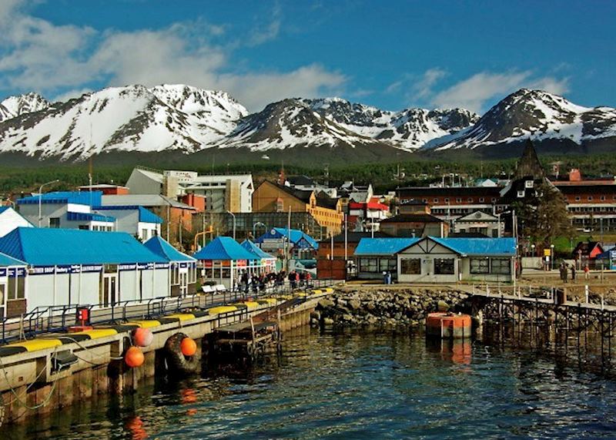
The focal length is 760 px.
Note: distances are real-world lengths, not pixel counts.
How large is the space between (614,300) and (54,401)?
4709 centimetres

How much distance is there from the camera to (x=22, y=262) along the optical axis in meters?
34.8

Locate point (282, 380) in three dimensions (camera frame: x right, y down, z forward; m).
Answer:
(-1.19, 7.60, 36.28)

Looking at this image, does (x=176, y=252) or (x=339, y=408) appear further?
(x=176, y=252)

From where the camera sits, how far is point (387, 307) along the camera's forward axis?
203ft

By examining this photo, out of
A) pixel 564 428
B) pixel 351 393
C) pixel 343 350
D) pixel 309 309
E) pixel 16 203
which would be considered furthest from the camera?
pixel 16 203

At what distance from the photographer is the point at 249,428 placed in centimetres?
2722

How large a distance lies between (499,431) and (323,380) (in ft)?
35.3

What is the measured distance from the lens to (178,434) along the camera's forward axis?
26266 millimetres

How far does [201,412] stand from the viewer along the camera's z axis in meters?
29.4

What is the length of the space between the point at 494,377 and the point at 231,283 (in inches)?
1259

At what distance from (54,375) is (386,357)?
21.0 metres

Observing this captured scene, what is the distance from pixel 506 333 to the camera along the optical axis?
5419 centimetres

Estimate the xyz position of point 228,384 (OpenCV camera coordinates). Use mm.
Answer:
(-3677, 7567, 35281)

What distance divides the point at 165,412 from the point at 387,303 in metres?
35.3

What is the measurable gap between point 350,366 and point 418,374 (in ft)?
12.7

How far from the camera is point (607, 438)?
2642cm

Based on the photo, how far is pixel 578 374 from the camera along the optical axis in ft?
125

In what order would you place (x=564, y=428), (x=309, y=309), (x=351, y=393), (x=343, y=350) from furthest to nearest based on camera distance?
(x=309, y=309), (x=343, y=350), (x=351, y=393), (x=564, y=428)

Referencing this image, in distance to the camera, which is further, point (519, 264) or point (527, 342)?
point (519, 264)

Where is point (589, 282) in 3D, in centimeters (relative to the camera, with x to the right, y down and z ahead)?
(2572, 570, 6988)

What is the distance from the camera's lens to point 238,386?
34875 millimetres

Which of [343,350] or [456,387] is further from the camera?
[343,350]
